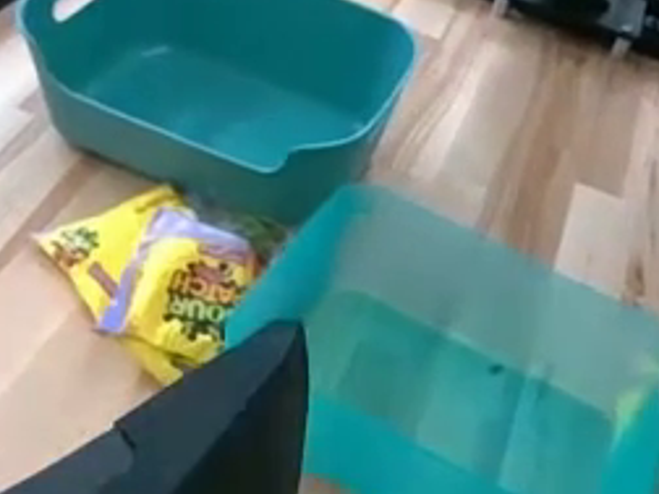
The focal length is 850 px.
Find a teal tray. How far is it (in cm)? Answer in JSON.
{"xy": [223, 77], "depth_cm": 56.7}
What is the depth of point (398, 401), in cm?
41.5
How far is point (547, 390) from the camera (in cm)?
43.8
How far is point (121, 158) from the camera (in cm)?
47.6
